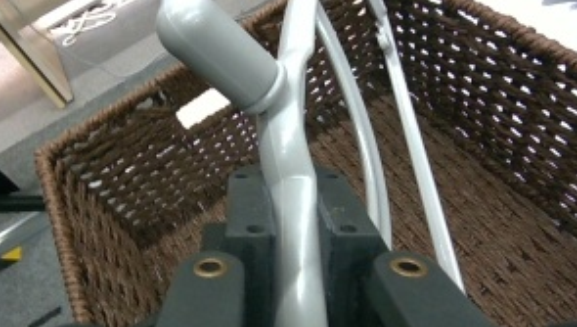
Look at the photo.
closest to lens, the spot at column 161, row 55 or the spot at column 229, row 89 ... The spot at column 229, row 89
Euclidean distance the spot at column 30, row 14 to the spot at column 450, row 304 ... 59.0 inches
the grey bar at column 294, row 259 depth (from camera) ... 3.2 inches
